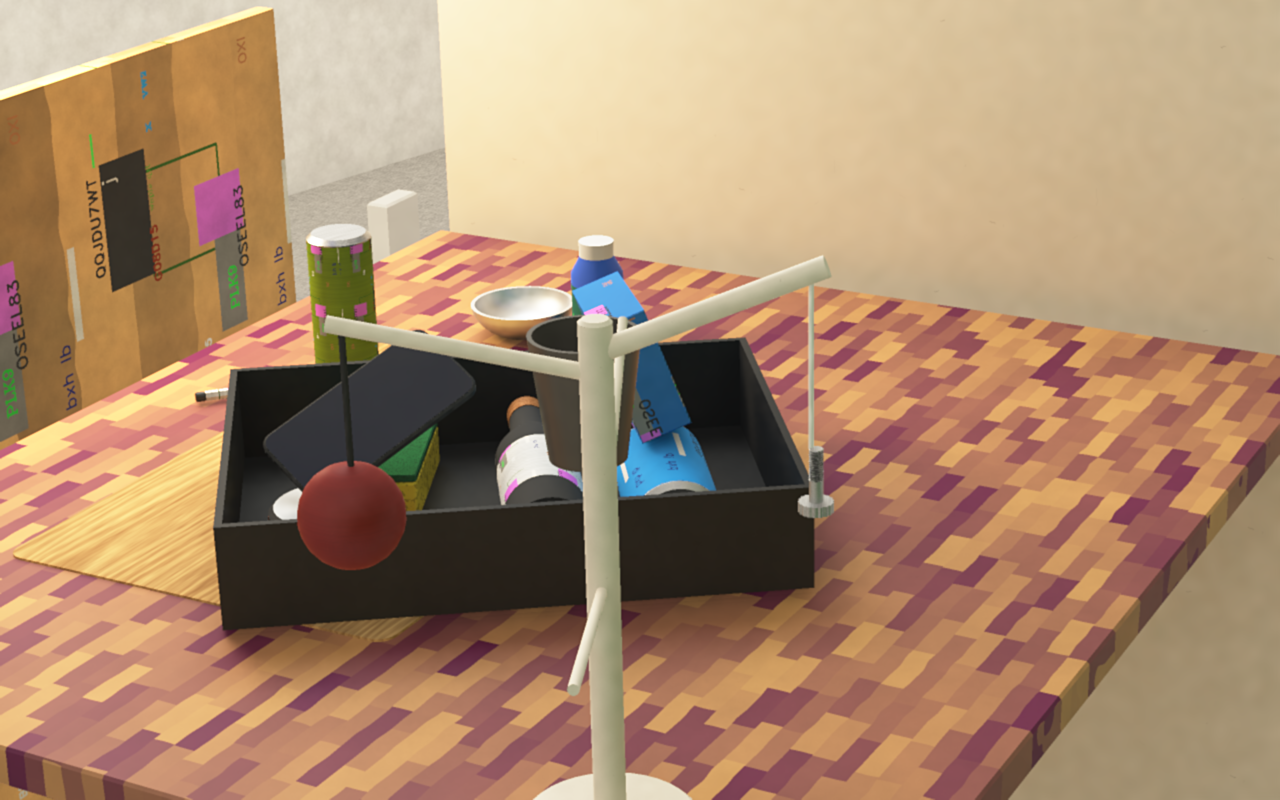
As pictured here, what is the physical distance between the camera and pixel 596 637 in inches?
53.09

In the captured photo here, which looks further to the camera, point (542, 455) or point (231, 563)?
point (542, 455)

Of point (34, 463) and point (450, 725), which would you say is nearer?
point (450, 725)

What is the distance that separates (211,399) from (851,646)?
2.215 ft

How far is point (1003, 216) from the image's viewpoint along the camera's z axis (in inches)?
87.21

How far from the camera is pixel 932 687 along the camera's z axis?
5.118 feet

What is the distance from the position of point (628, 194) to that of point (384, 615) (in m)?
0.83

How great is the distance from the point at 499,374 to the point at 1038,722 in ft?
1.91

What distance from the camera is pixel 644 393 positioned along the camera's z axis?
174.1 cm

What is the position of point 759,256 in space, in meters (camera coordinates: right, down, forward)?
(0.113, -0.136, 2.352)

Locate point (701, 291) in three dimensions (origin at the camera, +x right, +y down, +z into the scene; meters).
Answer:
(0.057, -0.100, 2.287)

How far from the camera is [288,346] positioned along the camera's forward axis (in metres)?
2.17

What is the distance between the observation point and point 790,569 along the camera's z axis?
1686 millimetres

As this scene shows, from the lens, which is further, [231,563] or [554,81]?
[554,81]

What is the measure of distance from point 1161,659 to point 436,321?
73.4 cm

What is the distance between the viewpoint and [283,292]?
259.9cm

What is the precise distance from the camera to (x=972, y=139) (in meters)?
2.21
